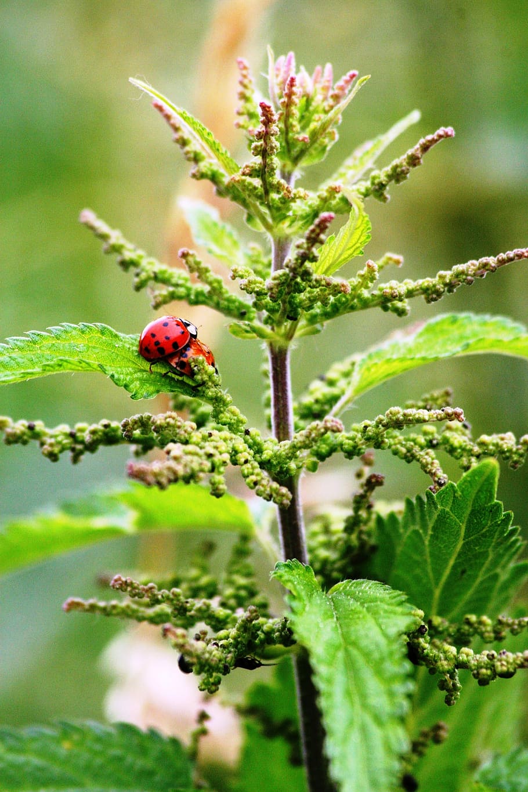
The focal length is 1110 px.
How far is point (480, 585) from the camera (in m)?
0.138
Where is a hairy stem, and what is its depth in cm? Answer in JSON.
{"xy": [297, 552], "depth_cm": 13.8}
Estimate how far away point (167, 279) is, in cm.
13.7
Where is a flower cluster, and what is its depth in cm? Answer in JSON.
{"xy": [212, 610], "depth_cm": 13.2}
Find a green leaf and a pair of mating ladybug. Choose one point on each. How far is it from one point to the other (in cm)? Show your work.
Green leaf: at (195, 130), depth: about 12.8 cm
Pair of mating ladybug: at (173, 344), depth: about 13.0 cm
Difference across the image: about 2.5 cm
Depth difference = 13.0 - 12.8 = 0.2 cm
Total distance = sqrt(difference across the image^2 + depth difference^2) = sqrt(2.5^2 + 0.2^2) = 2.5 cm
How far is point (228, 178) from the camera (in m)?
0.134
